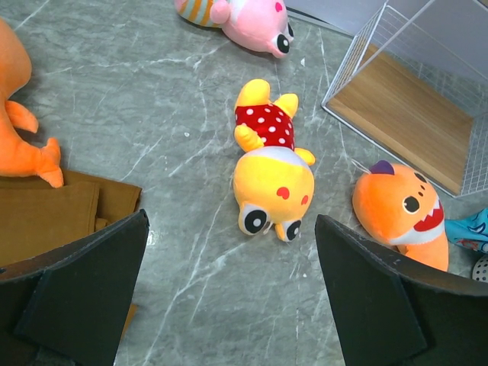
In which lateral direction, left or right, does the orange fish at (397, 206) sit relative to the gripper?
right
What is the depth value of the pink stuffed toy at (256, 24)?
41.8 cm
Which way should the end effector shift to line up with the pink stuffed toy at (256, 24), left or right?
right
How far do the fingertips need to slide left or right to match up with the yellow toy at (273, 177)?
3.9 cm right
